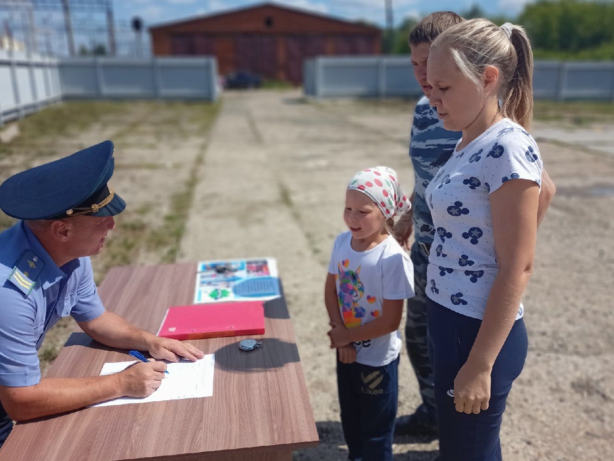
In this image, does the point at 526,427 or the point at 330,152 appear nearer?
the point at 526,427

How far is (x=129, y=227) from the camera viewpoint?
626 cm

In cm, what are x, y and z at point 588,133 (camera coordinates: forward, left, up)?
(1534, -828, 284)

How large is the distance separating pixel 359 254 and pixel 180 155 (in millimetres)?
9850

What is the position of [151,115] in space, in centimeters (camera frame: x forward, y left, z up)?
(1946, 586, 433)

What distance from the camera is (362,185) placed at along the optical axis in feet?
6.60

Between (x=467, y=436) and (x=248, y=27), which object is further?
(x=248, y=27)

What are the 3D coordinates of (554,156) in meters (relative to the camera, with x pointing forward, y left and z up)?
(11.56, -5.48, 1.64)

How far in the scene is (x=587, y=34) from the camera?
4596 cm

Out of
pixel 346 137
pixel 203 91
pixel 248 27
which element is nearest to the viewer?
pixel 346 137

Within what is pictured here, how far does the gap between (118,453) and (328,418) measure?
174cm

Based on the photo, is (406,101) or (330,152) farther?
(406,101)

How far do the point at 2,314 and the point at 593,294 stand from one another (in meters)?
4.53

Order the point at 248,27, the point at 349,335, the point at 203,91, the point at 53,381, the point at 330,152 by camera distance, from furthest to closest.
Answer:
the point at 248,27
the point at 203,91
the point at 330,152
the point at 349,335
the point at 53,381

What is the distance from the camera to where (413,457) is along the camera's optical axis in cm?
265

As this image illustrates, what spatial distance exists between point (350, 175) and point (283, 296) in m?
7.29

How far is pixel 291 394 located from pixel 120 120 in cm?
1760

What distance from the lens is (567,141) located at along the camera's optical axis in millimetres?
13722

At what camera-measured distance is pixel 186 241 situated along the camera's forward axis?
583cm

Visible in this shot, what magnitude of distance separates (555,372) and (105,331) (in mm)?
2806

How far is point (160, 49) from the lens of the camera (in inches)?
1563

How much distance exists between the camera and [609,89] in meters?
26.4

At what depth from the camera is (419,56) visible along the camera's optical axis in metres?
2.14
